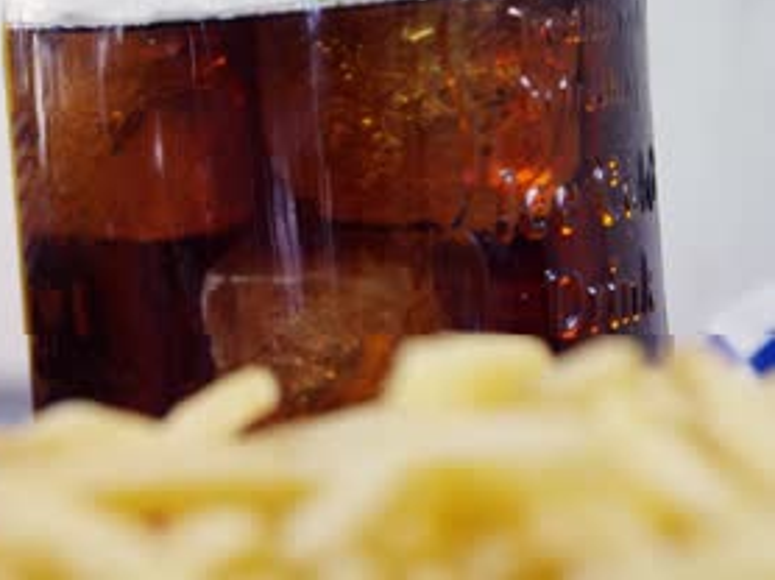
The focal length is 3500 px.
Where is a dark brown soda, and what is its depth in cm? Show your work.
Pixel: (335, 188)
Edges: (23, 232), (648, 143)
Apparent size = √((648 − 23)² + (232 − 143)²) = 631 px
Actual size ≈ 7.7 cm
Distance from the camera = focal length × actual size / apparent size = 3500 × 7.7 / 631 = 42.7 cm
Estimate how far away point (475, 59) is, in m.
0.429
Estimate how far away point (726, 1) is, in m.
0.551
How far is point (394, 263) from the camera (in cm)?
42.2
